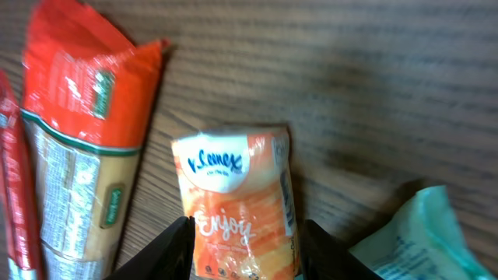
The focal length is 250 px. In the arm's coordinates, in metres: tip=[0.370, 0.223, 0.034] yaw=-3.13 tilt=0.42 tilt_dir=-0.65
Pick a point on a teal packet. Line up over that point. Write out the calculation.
Teal packet: pixel (415, 250)
Spot straight below the gripper: (255, 218)
Offset right in the image ≈ 0.059 m
Offset up in the image ≈ -0.004 m
Image right, in the arm's axes = (cos(yaw), sin(yaw)) = (cos(-3.13), sin(-3.13)) = (-1.000, -0.012)
Image up, in the arm's axes = (-sin(yaw), cos(yaw)) = (0.012, -1.000)
Move = offset right · image right + offset up · image up = 0.059 · (-1.000, -0.012) + (-0.004) · (0.012, -1.000) = (-0.059, 0.003) m
Target = tip + move = (0.370, 0.223) + (-0.059, 0.003) = (0.311, 0.226) m
Length of the move = √((-0.059)² + 0.003²) = 0.059 m
Lined up already (within 0.02 m)? 0.059 ≥ 0.02, so no
